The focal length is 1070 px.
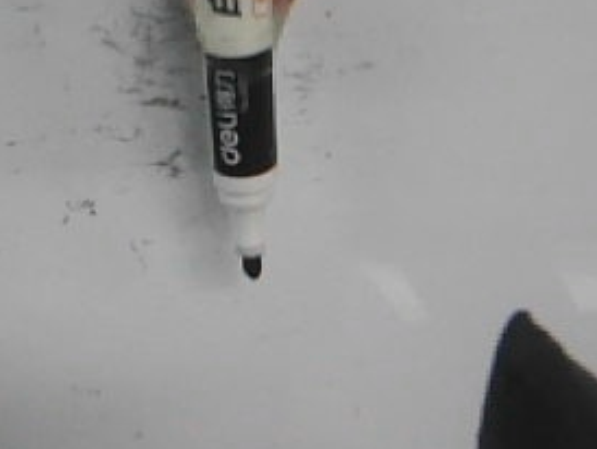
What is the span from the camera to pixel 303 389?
0.968ft

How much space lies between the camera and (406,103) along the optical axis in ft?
0.83

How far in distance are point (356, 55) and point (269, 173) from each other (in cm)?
3.7

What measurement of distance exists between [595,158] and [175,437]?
135 millimetres

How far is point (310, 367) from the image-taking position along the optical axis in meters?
0.29

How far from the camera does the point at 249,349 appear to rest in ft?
0.94

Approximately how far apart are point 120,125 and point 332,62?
0.05m

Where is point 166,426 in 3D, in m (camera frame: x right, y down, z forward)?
(-0.037, 0.056, 0.298)

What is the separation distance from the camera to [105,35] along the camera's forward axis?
0.781 ft

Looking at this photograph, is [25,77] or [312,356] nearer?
[25,77]

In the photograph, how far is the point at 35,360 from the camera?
282 mm

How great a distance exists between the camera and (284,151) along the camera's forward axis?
0.843 feet

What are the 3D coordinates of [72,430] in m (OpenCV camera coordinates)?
(-0.062, 0.057, 0.296)

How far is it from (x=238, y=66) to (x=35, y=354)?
109mm

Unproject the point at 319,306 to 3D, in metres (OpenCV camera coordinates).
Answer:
(0.005, 0.021, 0.281)

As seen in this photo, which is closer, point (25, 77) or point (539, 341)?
point (539, 341)

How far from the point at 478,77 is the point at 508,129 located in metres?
0.02

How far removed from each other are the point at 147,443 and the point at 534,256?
118mm

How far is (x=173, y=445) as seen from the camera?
0.30m

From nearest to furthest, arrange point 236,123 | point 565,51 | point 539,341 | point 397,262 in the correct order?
1. point 539,341
2. point 236,123
3. point 565,51
4. point 397,262

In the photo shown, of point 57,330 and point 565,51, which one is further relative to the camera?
point 57,330

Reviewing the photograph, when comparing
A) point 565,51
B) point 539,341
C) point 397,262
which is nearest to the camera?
point 539,341

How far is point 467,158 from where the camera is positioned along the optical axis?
263 millimetres
